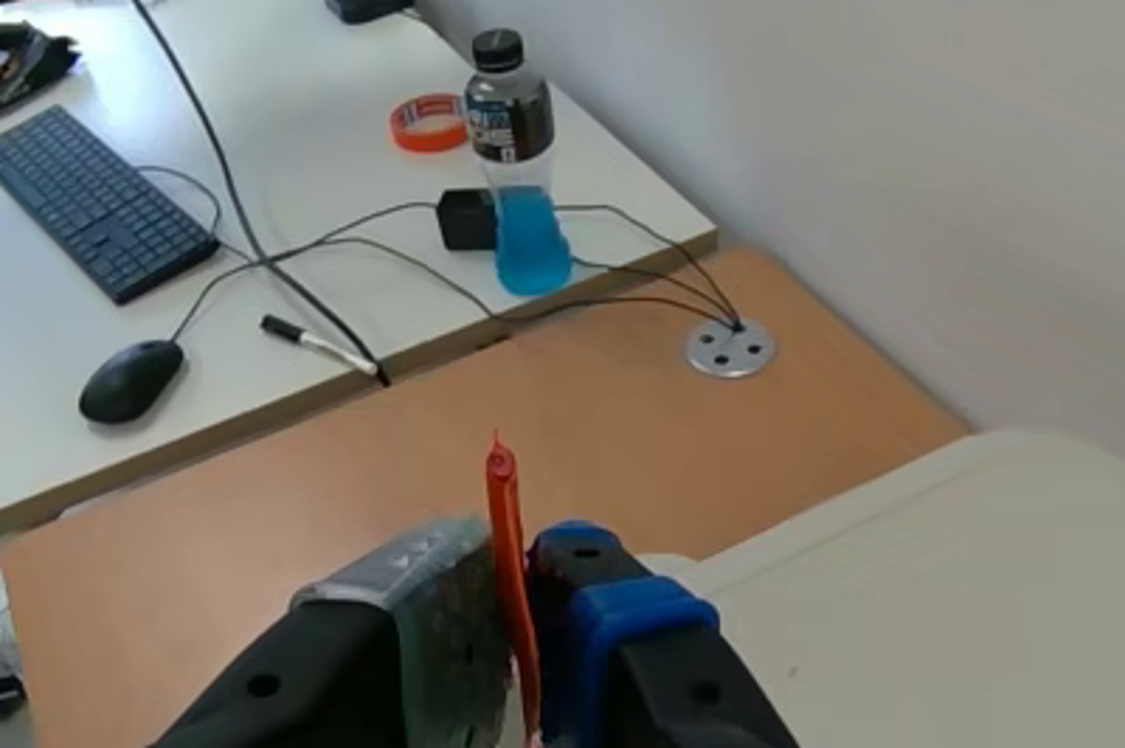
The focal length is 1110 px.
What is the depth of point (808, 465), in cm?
84.3
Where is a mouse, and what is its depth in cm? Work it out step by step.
Location: (122, 389)
Edge pixels: (93, 421), (172, 341)
Size in pixels = sqrt((172 - 93)^2 + (421 - 341)^2) = 112 px
Actual size: about 9.7 cm
Distance = focal length * actual size / size in pixels = 1110 * 9.7 / 112 = 96.1 cm
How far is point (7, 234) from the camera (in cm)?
112.9
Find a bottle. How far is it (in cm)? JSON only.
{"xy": [504, 99], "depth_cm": 84.9}
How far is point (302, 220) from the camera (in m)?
1.09
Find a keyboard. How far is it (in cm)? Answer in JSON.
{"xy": [122, 231], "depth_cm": 108.2}
